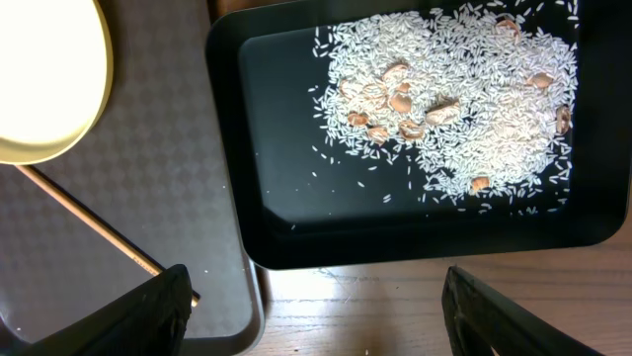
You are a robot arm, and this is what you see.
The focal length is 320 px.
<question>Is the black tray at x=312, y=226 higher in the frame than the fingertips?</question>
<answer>Yes.</answer>
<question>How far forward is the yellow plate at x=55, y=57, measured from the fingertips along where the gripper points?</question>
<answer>20.3 cm.</answer>
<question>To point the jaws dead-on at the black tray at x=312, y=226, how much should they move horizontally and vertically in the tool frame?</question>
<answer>Left: 0.1 cm, then down: 8.4 cm.</answer>
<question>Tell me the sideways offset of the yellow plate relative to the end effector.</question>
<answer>Left: 21.2 cm.</answer>
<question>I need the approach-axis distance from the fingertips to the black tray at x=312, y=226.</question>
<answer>16.4 cm.</answer>
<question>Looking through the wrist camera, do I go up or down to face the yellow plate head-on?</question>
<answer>Up.</answer>
